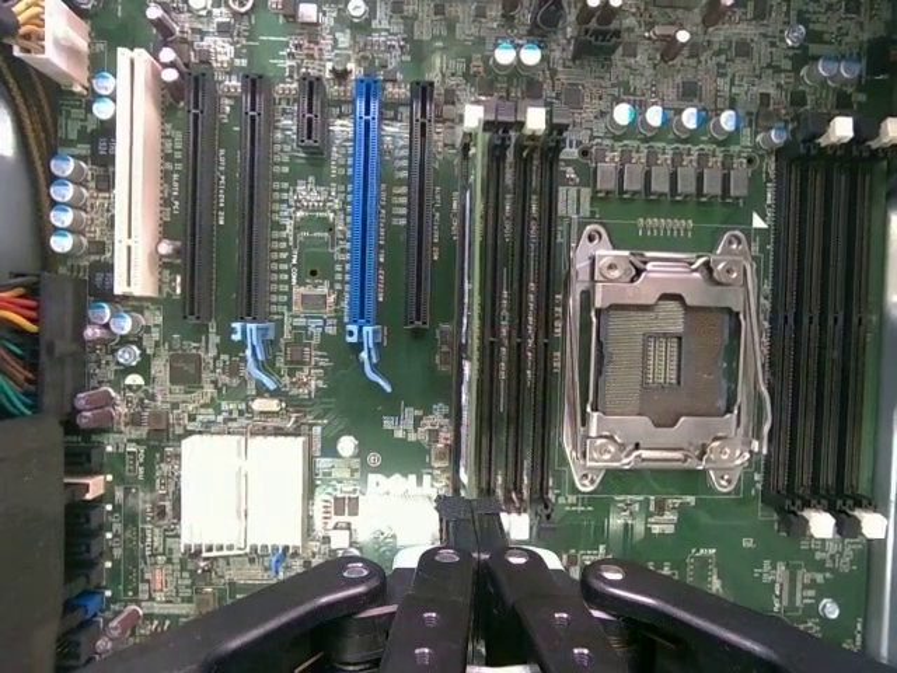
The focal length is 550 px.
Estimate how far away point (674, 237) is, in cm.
21.5
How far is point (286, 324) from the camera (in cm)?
20.9
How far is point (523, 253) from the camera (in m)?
0.211
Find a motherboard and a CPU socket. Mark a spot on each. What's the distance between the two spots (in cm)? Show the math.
Motherboard: at (409, 253), depth ≈ 20.8 cm
CPU socket: at (665, 389), depth ≈ 21.4 cm
Gap across the image ≈ 11.1 cm
Depth gap = 21.4 - 20.8 = 0.6 cm
Distance = √(gap across the image² + depth gap²) = √(11.1² + 0.6²) = 11.1 cm
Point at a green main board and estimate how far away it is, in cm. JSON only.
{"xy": [665, 519], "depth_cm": 21.8}
